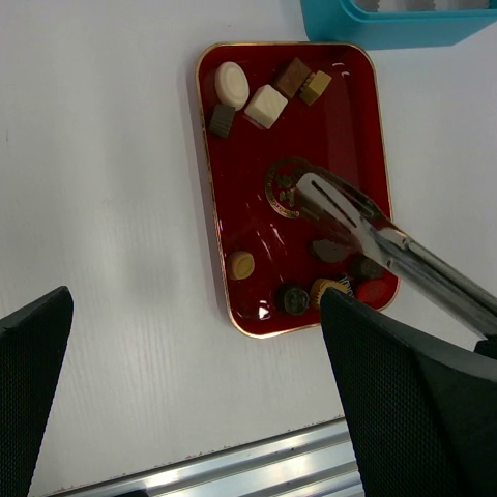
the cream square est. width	2.6 cm
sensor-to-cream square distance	33.3 cm
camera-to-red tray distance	36.8 cm
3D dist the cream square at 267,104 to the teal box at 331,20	8.8 cm
